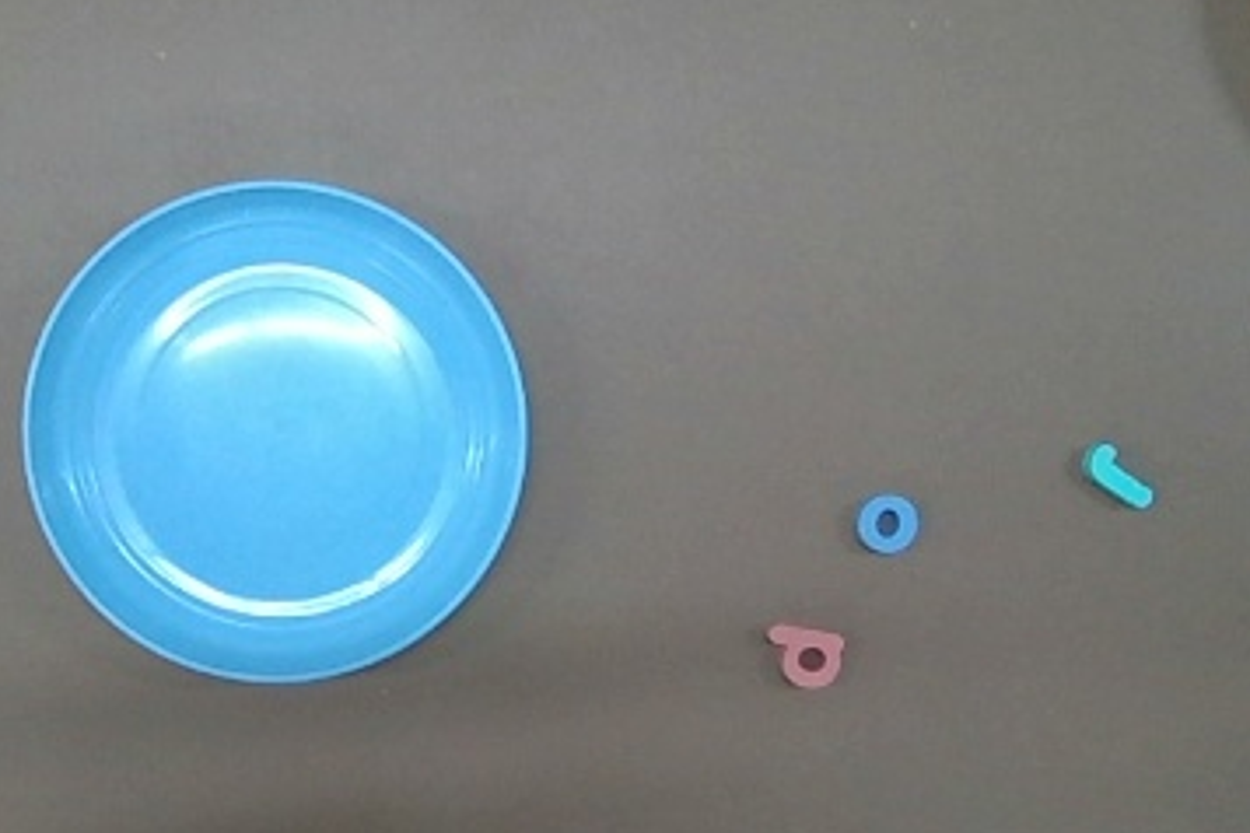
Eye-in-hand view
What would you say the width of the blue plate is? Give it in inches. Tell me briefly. Around 7.7 inches, I'd say.
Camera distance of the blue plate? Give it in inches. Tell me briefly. Approximately 21.7 inches.
